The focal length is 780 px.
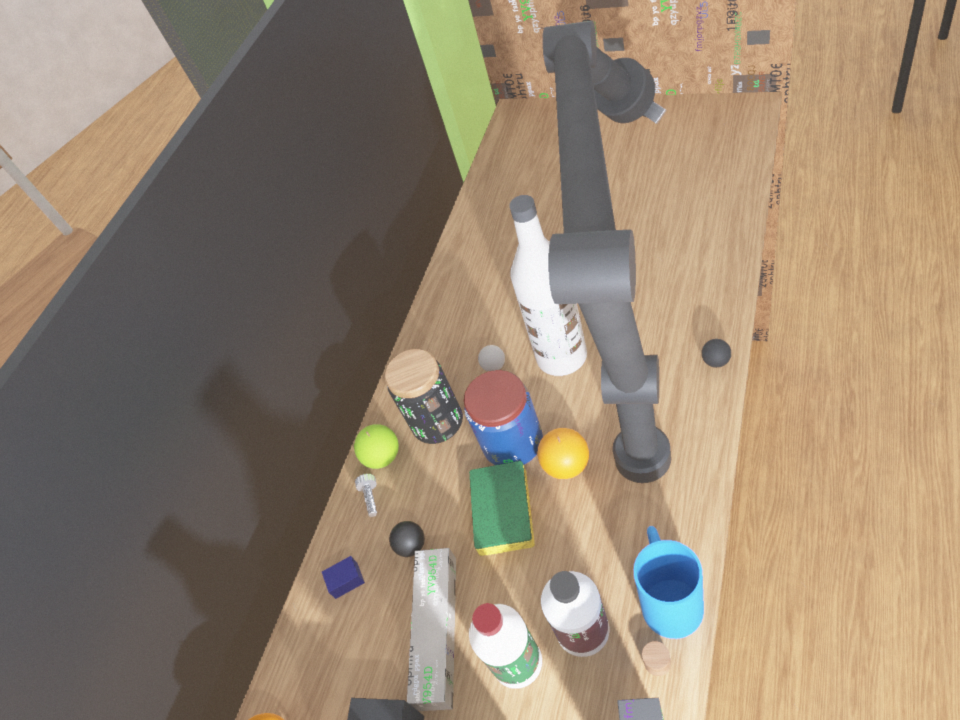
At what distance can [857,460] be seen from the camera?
67.33 inches

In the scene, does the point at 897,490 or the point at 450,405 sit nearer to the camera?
the point at 450,405

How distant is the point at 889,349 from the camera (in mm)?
1852

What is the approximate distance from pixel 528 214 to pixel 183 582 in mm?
673

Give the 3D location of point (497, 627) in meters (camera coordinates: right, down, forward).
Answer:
(0.018, 0.268, 0.782)

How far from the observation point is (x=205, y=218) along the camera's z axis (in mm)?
1030

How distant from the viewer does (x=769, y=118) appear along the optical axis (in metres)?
1.349

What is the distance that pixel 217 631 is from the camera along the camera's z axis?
1134mm

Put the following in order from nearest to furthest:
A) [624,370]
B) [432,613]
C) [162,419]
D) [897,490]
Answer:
[624,370] → [432,613] → [162,419] → [897,490]

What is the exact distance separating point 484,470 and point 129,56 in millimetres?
3251

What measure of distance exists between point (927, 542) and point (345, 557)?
121.2cm

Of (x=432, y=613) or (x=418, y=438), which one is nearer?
(x=432, y=613)

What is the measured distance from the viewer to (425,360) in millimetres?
1035

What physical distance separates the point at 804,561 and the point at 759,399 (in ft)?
1.328

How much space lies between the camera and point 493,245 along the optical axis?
1.325 meters

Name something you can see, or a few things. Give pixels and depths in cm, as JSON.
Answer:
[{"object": "bottle", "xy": [535, 301], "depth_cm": 100.5}, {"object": "jar", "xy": [423, 396], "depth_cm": 102.2}]

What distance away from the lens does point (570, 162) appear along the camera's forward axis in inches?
27.73

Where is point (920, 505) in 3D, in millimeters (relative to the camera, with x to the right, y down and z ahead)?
(915, 302, 1621)
